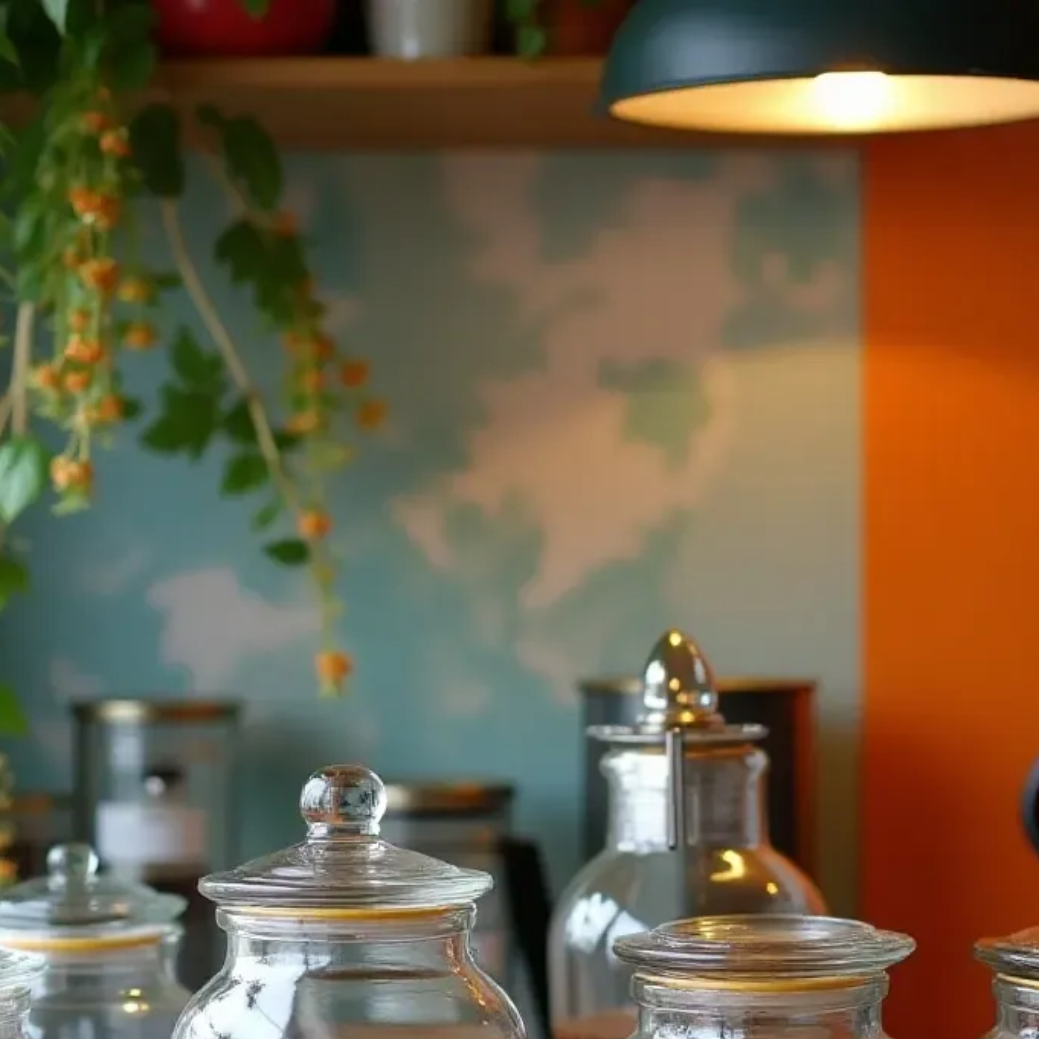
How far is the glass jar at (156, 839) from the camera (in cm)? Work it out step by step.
Opposite edges: (192, 698), (192, 990)
Real span ~ 23.1 cm
Apparent span = 990 - 698 = 292 px
Focal length ~ 2290 px
Depth = focal length * real span / apparent span = 2290 * 23.1 / 292 = 181.2 cm
